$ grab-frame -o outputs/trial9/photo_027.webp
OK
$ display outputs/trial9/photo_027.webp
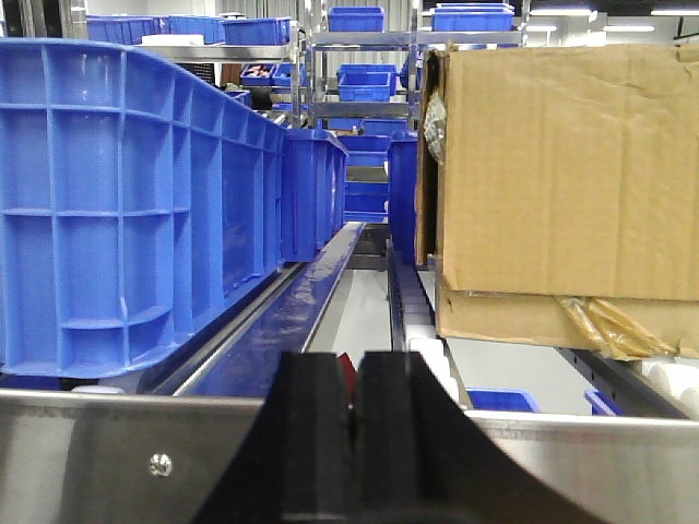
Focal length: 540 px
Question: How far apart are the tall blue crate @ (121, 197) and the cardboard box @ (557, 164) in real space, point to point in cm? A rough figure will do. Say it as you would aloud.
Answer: Twenty-five centimetres

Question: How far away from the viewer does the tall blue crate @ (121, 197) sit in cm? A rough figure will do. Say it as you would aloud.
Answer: Twenty-seven centimetres

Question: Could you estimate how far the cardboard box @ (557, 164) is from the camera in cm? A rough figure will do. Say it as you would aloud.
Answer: Thirty-four centimetres

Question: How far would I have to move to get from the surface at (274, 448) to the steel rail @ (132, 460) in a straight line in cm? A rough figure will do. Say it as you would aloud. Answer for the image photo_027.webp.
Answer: Sixteen centimetres

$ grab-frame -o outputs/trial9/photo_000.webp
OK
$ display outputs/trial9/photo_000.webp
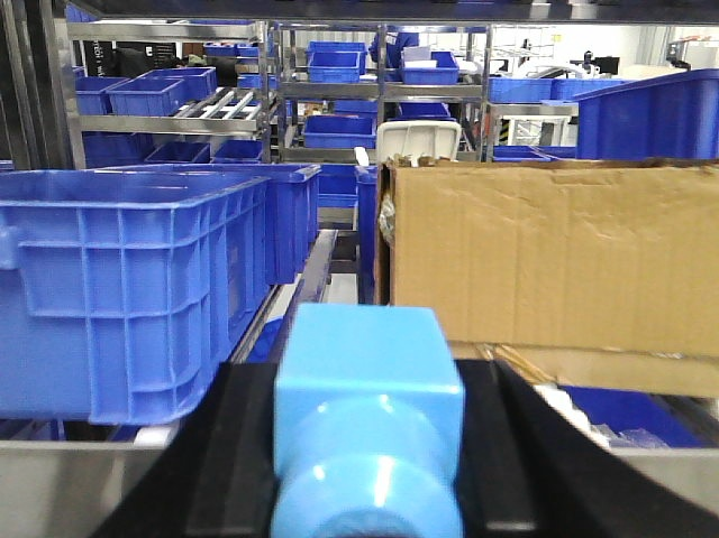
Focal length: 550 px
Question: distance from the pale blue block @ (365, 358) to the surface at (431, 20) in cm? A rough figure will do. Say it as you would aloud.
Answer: One hundred nine centimetres

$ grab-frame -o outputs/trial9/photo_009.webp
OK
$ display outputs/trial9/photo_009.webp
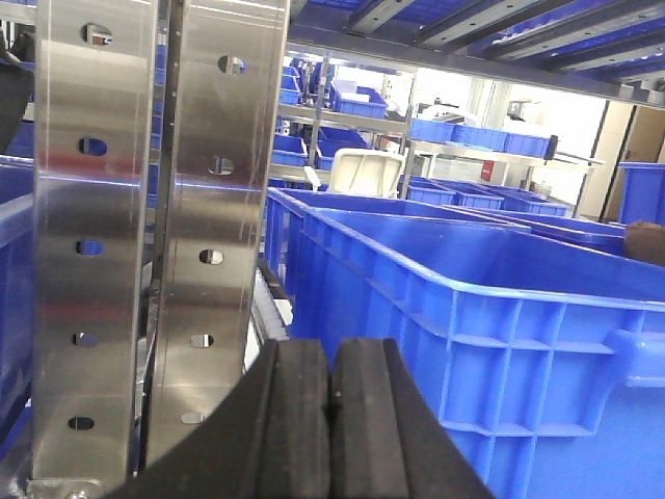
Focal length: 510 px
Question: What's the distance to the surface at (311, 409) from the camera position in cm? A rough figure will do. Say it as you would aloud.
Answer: Nine centimetres

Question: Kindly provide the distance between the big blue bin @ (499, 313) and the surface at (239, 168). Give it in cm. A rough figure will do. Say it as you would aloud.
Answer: Fifteen centimetres

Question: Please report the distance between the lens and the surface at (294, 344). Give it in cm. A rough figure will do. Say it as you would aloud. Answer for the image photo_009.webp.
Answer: Eleven centimetres

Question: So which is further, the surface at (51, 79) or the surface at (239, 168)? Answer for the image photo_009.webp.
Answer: The surface at (239, 168)

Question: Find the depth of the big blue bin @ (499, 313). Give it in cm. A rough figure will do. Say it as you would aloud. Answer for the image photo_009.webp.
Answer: Twenty-seven centimetres

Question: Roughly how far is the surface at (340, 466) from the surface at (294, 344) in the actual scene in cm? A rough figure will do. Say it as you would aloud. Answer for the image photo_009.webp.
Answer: Three centimetres

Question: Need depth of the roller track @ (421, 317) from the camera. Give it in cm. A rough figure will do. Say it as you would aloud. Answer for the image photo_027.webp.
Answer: Forty-four centimetres

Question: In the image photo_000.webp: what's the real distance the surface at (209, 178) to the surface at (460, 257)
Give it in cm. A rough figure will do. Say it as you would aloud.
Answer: Forty-five centimetres

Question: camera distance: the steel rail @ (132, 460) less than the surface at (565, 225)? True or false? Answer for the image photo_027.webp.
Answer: True

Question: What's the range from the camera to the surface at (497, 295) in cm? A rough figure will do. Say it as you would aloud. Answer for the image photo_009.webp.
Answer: Twenty-seven centimetres

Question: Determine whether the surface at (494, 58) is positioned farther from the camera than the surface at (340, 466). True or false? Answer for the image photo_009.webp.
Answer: True

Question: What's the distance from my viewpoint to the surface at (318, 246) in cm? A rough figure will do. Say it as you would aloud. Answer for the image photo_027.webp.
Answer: Seventy-four centimetres

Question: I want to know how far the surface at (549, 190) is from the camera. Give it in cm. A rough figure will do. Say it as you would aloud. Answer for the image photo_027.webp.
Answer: Thirty-four centimetres

